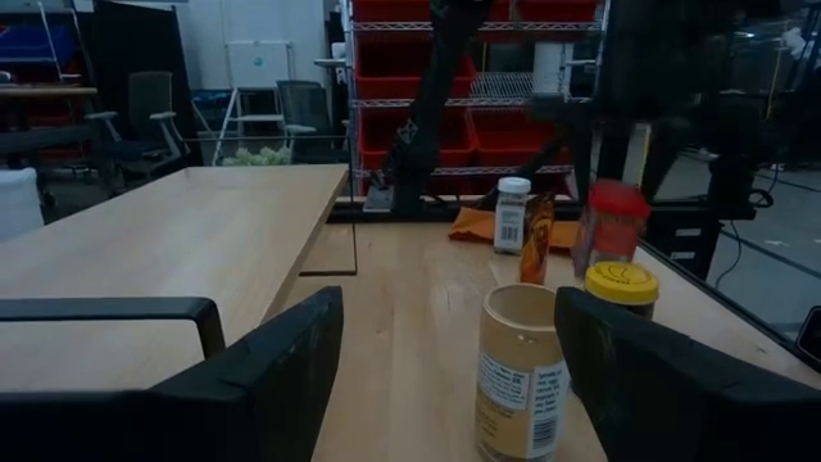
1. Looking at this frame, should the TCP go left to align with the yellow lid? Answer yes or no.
no
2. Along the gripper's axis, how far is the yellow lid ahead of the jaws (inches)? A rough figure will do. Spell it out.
seven inches
